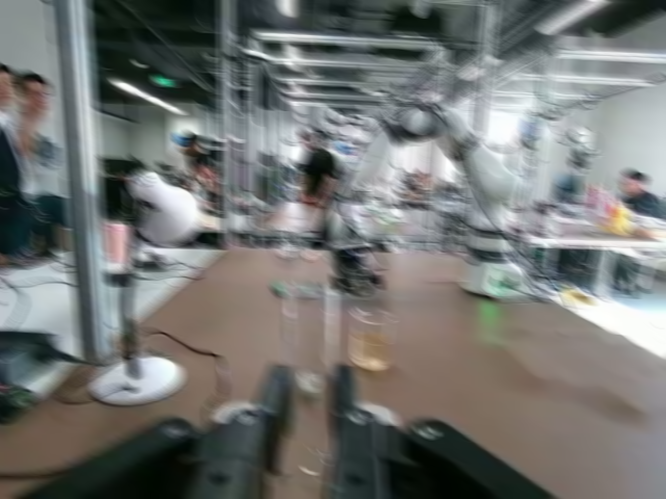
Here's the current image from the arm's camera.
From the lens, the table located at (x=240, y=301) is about 1149 mm away.
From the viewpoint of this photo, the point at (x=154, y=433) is 101 mm away.
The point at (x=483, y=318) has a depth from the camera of 1081 mm.
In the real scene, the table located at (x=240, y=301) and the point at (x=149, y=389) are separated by 499 mm, point to point.
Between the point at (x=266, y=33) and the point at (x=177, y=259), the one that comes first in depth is the point at (x=177, y=259).
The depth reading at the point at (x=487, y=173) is 1176 mm.
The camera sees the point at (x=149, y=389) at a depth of 659 mm.
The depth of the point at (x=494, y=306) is 1174 mm.
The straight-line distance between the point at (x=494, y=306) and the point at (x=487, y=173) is 393 mm.
